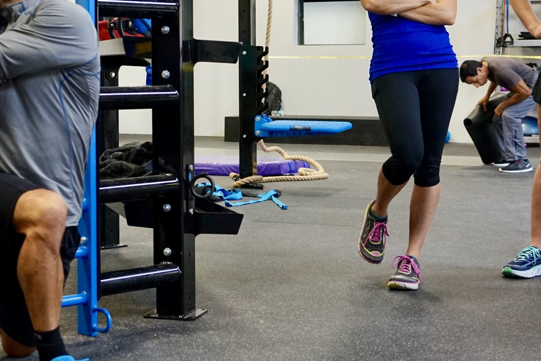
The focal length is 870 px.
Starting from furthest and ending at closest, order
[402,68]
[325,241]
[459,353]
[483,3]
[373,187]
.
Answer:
1. [483,3]
2. [373,187]
3. [325,241]
4. [402,68]
5. [459,353]

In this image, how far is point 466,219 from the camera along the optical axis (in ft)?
16.1

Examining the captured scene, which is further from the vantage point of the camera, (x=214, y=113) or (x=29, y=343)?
(x=214, y=113)

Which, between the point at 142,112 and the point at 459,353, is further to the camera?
the point at 142,112

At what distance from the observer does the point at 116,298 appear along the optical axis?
3.03 m

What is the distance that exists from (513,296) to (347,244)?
1067 millimetres

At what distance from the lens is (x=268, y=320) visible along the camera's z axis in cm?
277

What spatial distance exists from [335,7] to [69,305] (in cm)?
947

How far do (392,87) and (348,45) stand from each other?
8.13 m

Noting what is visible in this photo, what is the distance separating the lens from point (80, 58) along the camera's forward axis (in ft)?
6.62

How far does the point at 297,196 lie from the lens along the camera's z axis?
5.84m

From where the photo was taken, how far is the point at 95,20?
2.42 m

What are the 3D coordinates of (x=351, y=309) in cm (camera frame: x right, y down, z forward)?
(26, 42, 294)

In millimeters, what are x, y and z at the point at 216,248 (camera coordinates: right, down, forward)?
(-247, 308, 3959)

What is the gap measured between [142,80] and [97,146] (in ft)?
30.8

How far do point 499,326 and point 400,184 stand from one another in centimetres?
66

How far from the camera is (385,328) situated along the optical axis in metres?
2.72

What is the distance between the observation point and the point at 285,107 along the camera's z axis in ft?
36.8

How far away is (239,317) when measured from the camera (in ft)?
9.19

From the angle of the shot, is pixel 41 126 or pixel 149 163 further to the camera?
pixel 149 163

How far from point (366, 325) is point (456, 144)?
324 inches

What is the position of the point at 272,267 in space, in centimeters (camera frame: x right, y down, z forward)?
(0, 35, 358)

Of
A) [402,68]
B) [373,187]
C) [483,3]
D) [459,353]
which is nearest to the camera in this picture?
[459,353]
